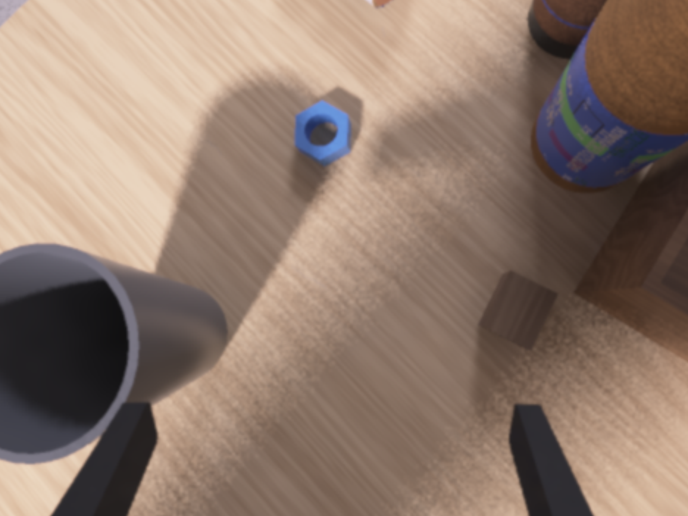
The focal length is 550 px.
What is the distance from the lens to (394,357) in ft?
0.871

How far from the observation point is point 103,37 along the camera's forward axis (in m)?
0.302

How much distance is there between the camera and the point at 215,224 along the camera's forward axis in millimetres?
284

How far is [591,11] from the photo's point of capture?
0.221 meters

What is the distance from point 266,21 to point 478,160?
0.134m

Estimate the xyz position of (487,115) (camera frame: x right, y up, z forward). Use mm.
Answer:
(71, 71, 269)

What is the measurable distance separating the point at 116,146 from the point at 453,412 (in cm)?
21.8

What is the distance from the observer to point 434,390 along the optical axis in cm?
26.2

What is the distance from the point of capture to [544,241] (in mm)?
260

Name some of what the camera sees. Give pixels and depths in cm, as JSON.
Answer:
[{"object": "nut", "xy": [316, 119], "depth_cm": 27.4}, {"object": "cup", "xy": [65, 349], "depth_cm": 23.2}, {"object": "block", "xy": [518, 309], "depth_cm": 23.5}]

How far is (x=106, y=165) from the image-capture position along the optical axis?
0.295 meters

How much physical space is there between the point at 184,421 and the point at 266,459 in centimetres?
4.5

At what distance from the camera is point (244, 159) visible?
0.934ft

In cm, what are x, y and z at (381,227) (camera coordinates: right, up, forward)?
(1.9, 1.5, 27.2)
